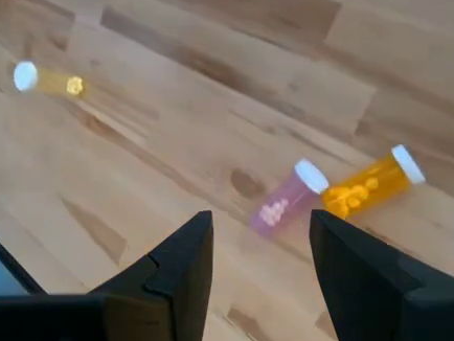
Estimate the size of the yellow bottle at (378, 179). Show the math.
Real size ~ 6.5 cm
Endpoints: (324, 207), (415, 161)
Apparent size = sqrt((415 - 324)**2 + (207 - 161)**2) = 102 px
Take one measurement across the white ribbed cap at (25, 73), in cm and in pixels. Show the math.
Real size ~ 2.8 cm
Endpoints: (25, 61), (25, 90)
Apparent size = 90 - 61 = 29 px
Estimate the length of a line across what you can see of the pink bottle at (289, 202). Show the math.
Real size ~ 2.5 cm
Endpoints: (276, 190), (301, 212)
Apparent size = sqrt((301 - 276)**2 + (212 - 190)**2) = 33 px
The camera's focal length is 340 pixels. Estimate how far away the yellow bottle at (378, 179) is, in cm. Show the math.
Distance from the camera = focal length * real size / apparent size = 340 * 6.5 / 102 = 21.7 cm
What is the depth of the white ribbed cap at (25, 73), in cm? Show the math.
Distance from the camera = focal length * real size / apparent size = 340 * 2.8 / 29 = 32.8 cm
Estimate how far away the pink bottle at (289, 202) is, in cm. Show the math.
Distance from the camera = focal length * real size / apparent size = 340 * 2.5 / 33 = 25.8 cm
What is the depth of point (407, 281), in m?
0.062
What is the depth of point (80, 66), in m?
0.363
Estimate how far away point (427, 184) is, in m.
0.219
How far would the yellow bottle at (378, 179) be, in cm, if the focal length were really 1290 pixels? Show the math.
Distance from the camera = focal length * real size / apparent size = 1290 * 6.5 / 102 = 82.2 cm
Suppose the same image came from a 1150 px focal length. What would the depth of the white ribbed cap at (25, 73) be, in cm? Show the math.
Distance from the camera = focal length * real size / apparent size = 1150 * 2.8 / 29 = 111.0 cm
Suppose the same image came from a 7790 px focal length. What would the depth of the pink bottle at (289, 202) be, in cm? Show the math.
Distance from the camera = focal length * real size / apparent size = 7790 * 2.5 / 33 = 590.2 cm
